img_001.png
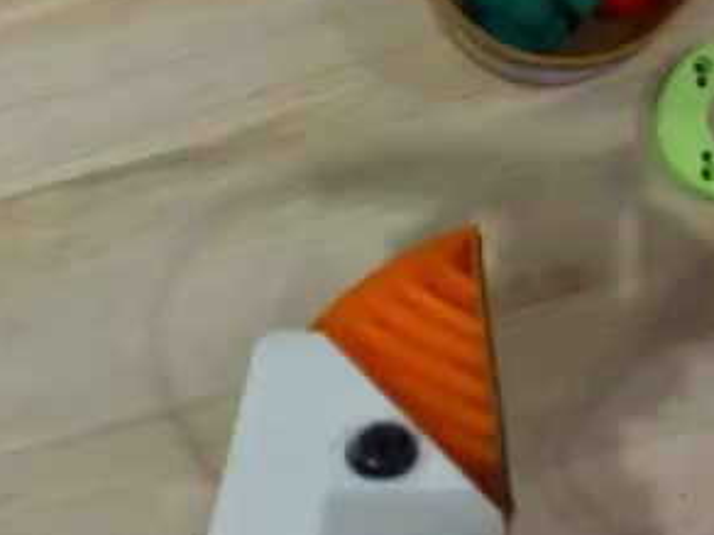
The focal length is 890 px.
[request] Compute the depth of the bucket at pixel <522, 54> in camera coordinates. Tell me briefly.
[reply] 0.395 m or so.
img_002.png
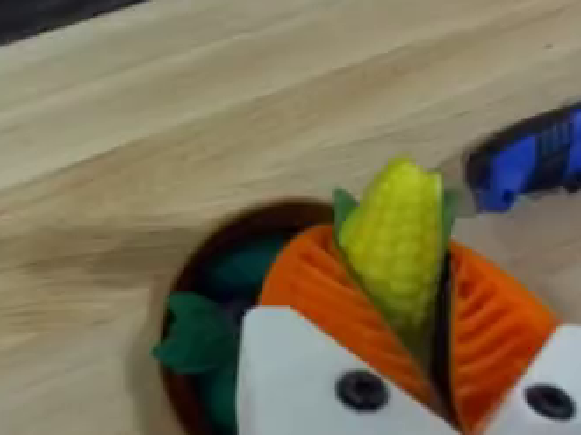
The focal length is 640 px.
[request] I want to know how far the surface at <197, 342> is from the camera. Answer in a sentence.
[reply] The camera is 0.264 m from the surface at <197, 342>.
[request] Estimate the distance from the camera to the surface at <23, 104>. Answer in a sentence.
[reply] It's 0.385 m away.
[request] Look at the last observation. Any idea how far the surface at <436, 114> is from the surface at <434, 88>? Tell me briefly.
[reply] Best guess: 0.020 m.
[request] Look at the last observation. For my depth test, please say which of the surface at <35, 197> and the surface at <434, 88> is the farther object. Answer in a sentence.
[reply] The surface at <434, 88> is more distant.
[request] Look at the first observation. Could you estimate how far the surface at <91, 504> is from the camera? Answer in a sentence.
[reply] The camera is 0.510 m from the surface at <91, 504>.
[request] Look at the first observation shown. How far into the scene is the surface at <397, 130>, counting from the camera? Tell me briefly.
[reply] 0.498 m from the camera.
